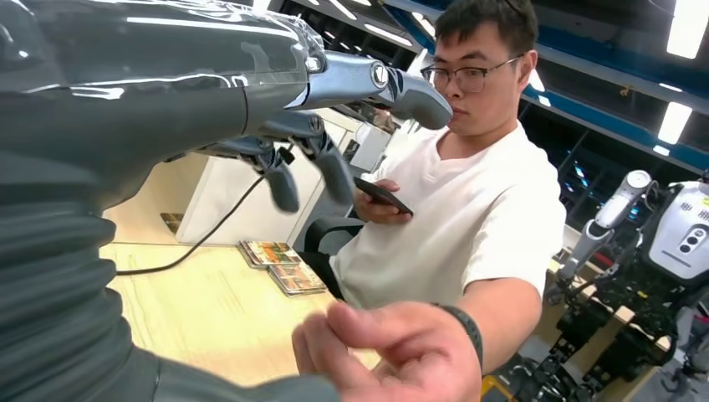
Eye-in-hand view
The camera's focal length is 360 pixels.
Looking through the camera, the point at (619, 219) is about 4.9 ft away.
